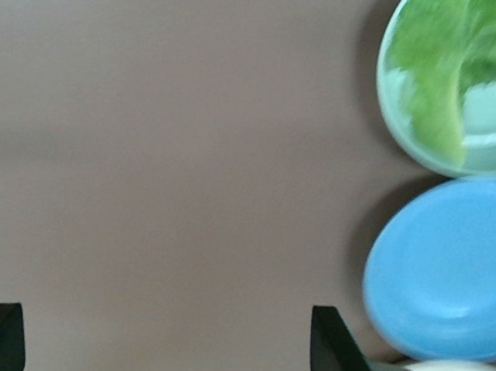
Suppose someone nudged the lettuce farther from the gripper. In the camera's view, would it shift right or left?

right

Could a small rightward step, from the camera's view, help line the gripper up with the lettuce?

yes

